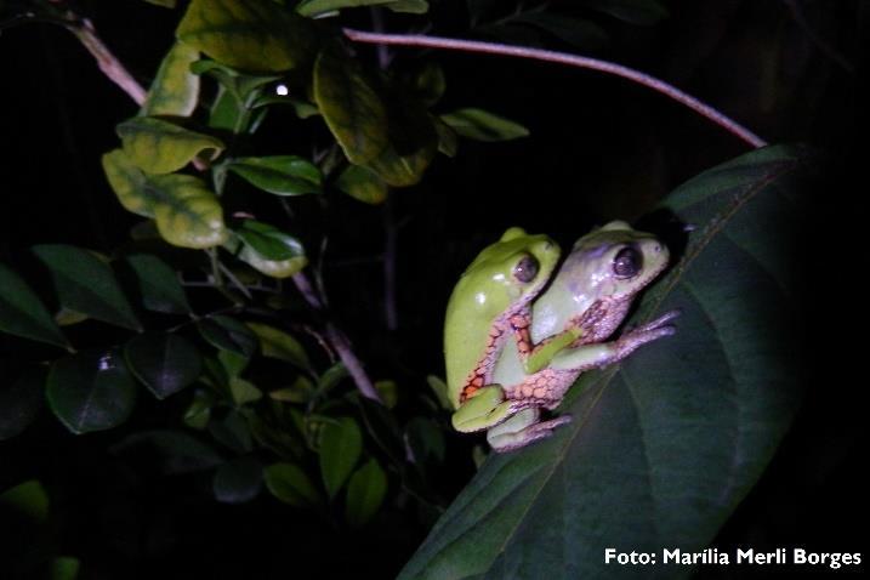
<question>How far would I have to move to get from the large green leaf located at (655,409) to the lower frog located at (581,318) in a straight line (centimetres)? Answer in JSON.</question>
<answer>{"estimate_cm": 5.8}</answer>
<question>Need to know how long the lower frog located at (581,318) is before moving on. [centimetres] Answer in JSON.</question>
<answer>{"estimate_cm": 5.1}</answer>
<question>Which one's nearer, the large green leaf located at (655,409) or the thin twig located at (562,61)? Answer in JSON.</question>
<answer>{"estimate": "large green leaf"}</answer>
